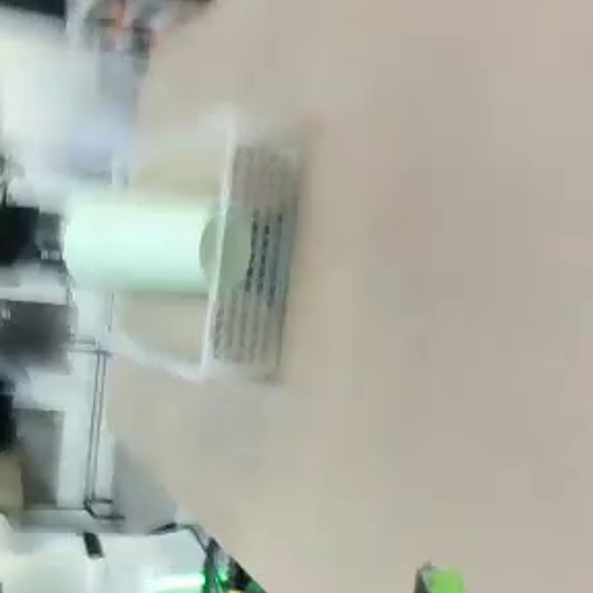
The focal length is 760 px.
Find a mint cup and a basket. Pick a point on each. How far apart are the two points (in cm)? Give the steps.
Mint cup: at (137, 241), depth ≈ 61.4 cm
Basket: at (243, 264), depth ≈ 59.0 cm
Difference across the image ≈ 8.8 cm
Depth difference = 61.4 - 59.0 = 2.4 cm
Straight-line distance = √(difference across the image² + depth difference²) = √(8.8² + 2.4²) = 9.1 cm
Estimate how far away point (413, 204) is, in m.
0.453
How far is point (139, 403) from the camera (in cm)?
101.6
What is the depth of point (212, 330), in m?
0.582
